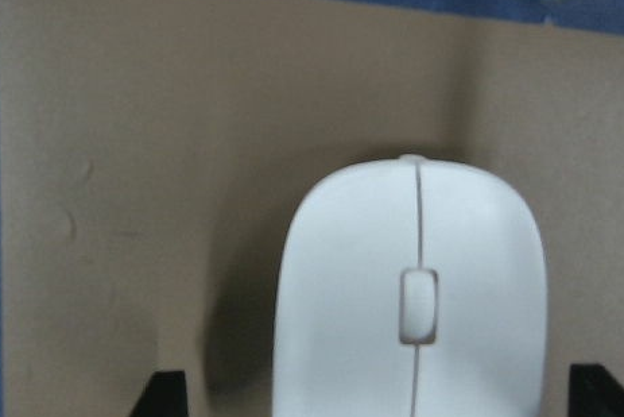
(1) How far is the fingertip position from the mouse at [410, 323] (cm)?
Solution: approximately 4.2 centimeters
